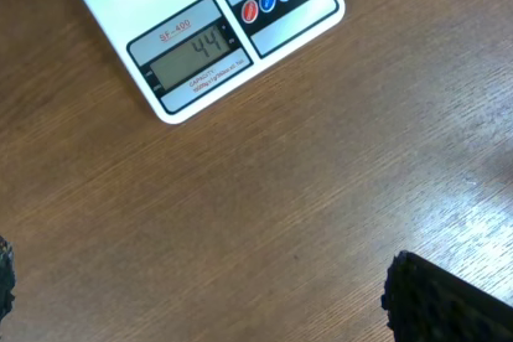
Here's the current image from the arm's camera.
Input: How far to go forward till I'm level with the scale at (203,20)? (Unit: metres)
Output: 0.203
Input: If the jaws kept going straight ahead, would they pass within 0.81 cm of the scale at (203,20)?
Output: no
